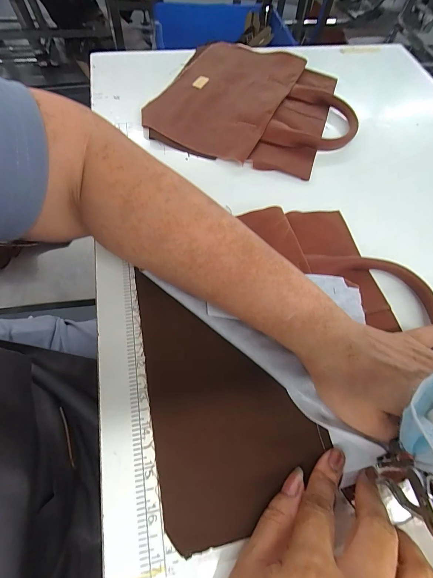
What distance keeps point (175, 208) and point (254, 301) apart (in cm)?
8.4

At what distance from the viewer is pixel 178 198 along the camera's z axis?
7.78 inches

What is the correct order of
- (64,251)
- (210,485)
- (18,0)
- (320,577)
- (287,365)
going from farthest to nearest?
(18,0), (64,251), (287,365), (210,485), (320,577)

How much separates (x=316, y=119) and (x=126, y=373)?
0.380m

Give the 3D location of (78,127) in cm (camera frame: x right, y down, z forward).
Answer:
(-9.0, -10.5, 18.7)

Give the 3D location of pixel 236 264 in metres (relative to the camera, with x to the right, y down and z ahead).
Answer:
(0.013, -0.017, 0.196)

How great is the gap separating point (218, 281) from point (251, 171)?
0.198 meters

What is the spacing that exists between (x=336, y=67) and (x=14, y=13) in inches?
69.77

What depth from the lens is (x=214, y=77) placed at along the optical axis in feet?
1.334

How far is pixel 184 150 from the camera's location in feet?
1.120

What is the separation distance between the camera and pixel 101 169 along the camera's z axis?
0.626ft

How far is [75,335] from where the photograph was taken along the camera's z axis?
42.2cm

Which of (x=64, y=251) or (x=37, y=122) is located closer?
(x=37, y=122)

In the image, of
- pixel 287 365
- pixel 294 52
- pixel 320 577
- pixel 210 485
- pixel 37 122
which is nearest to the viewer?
pixel 320 577

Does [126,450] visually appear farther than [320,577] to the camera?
Yes

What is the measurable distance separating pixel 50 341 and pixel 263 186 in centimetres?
36.2

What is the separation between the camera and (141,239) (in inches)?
8.00

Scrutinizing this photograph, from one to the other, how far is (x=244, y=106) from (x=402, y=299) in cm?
30.1

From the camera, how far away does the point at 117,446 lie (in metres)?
0.204

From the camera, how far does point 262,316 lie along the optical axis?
199mm

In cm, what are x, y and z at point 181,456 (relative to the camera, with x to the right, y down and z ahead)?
(-2.5, 11.7, 20.2)

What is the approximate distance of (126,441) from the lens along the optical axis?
0.206 m
